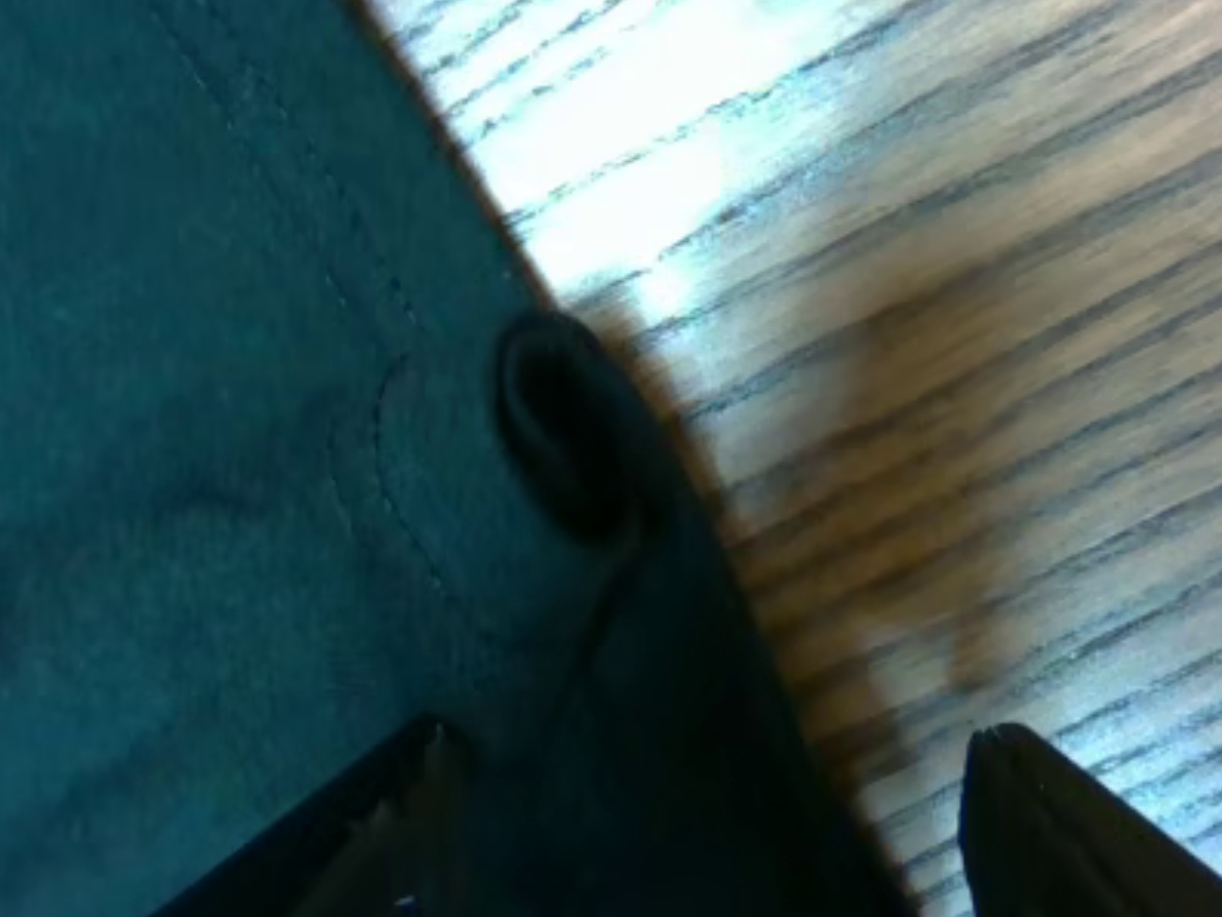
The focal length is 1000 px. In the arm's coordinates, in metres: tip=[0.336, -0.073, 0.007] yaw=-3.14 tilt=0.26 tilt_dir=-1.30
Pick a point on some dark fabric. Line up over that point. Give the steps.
Dark fabric: at (170, 530)
Where the gripper would land: (719, 704)
Error right in the picture ≈ -0.062 m
Error up in the picture ≈ 0.017 m
Picture right, in the arm's axes = (cos(yaw), sin(yaw)) = (cos(-3.14), sin(-3.14)) = (-1.000, -0.002)
Picture up, in the arm's axes = (-sin(yaw), cos(yaw)) = (0.002, -1.000)
Move = error right × picture right + error up × picture up = -0.062 × (-1.000, -0.002) + 0.017 × (0.002, -1.000) = (0.062, -0.017) m
Target = tip + move = (0.336, -0.073) + (0.062, -0.017) = (0.398, -0.090) m
Distance to move = √(0.062² + (-0.017)²) = 0.064 m
Lined up already (within 0.02 m)? 0.064 ≥ 0.02, so no
